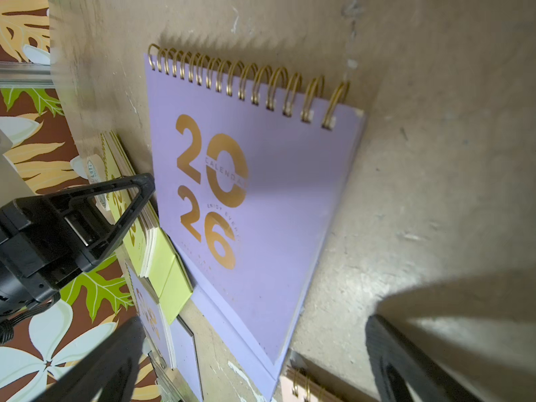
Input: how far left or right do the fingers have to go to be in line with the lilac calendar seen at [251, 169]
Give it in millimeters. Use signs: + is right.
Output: -2
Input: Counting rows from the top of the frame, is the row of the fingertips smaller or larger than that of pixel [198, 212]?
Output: larger
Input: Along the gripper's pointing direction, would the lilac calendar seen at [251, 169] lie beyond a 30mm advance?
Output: yes
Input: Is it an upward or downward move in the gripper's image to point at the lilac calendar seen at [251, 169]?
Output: up
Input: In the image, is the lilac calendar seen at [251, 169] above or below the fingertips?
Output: above
